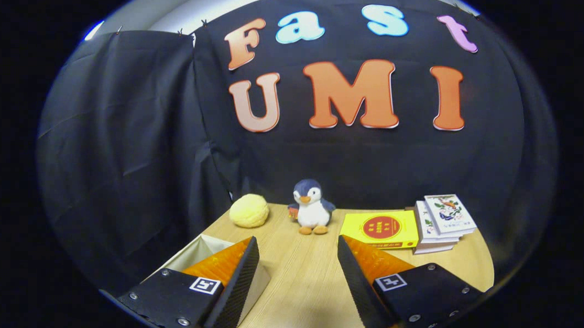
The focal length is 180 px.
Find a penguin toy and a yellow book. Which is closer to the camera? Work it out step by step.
Penguin toy: pixel (312, 208), depth ≈ 62.6 cm
Yellow book: pixel (386, 229), depth ≈ 51.5 cm
Compare the depths: 51.5 < 62.6
Closer to the camera: yellow book
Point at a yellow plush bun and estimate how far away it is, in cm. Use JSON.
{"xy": [246, 212], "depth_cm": 66.4}
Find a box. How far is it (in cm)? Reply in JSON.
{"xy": [205, 245], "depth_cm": 44.0}
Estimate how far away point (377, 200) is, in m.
0.776
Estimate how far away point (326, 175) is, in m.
0.850
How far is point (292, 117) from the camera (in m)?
0.800
